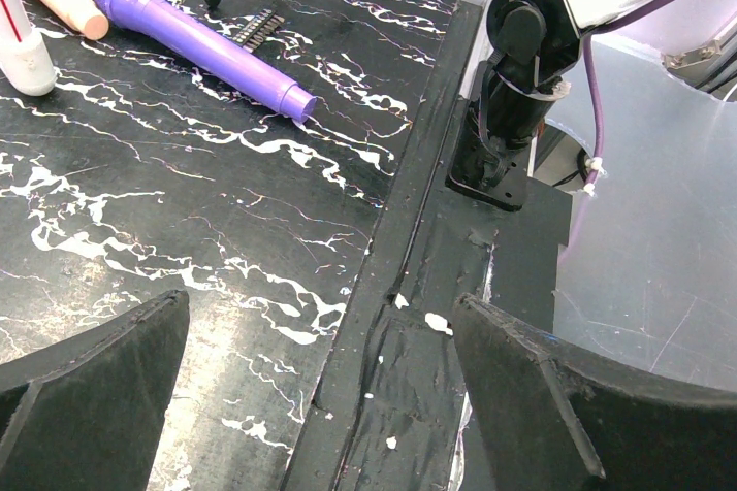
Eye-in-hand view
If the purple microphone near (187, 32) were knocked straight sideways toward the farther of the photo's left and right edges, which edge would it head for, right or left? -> right
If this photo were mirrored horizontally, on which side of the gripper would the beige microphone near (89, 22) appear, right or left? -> right
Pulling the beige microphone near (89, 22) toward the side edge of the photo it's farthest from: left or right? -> right
